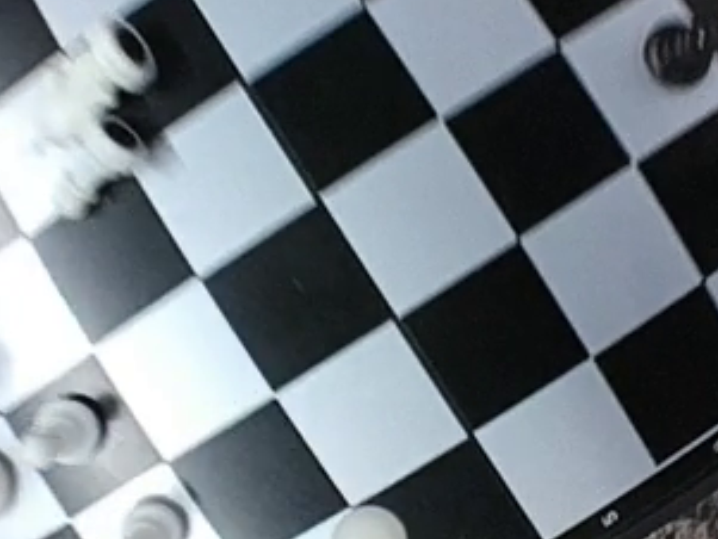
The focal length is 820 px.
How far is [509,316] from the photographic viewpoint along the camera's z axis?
179 millimetres

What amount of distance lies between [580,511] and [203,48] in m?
0.138

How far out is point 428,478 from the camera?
18.2 cm

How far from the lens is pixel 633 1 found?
0.567 feet

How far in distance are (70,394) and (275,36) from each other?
9.7cm

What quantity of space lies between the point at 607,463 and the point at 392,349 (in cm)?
5.7

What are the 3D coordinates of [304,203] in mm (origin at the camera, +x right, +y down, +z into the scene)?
(-12, -14, 180)

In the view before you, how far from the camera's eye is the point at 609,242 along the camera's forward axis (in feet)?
0.579

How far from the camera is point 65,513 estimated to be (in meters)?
0.188

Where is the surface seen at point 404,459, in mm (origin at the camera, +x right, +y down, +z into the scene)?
(10, 43, 182)

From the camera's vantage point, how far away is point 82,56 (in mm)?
169

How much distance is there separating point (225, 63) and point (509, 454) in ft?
0.360

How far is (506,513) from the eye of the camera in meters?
0.182

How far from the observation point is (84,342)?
0.185 m

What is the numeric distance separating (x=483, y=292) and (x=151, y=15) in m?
0.099

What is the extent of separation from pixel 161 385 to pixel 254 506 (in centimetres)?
3.6

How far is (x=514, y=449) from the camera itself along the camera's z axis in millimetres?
181

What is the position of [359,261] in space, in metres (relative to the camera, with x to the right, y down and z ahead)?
(0.000, -0.002, 0.180)
